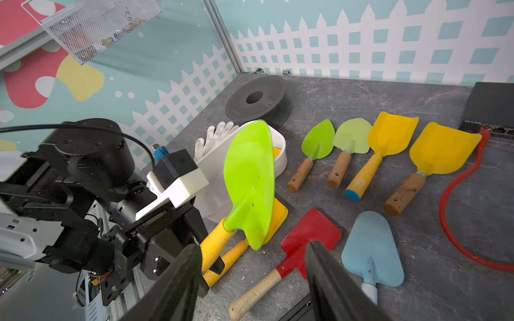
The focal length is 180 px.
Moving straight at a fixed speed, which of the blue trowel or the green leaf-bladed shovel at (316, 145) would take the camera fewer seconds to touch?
the blue trowel
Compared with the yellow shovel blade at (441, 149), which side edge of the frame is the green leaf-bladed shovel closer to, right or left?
left
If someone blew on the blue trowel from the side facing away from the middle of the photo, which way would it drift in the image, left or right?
left
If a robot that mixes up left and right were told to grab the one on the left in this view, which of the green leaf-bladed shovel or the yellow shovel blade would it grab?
the yellow shovel blade
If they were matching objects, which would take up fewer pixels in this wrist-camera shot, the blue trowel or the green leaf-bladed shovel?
the green leaf-bladed shovel
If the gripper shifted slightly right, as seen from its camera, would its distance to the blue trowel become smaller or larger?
smaller
